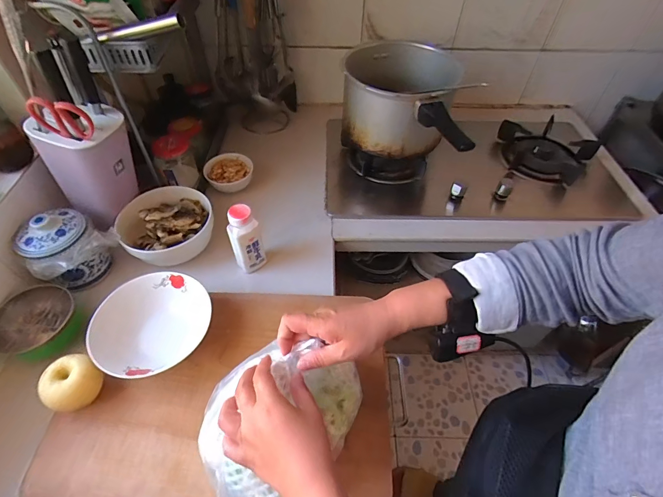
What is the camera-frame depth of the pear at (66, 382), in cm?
50.8
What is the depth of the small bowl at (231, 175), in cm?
84.8
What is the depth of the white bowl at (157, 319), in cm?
57.1
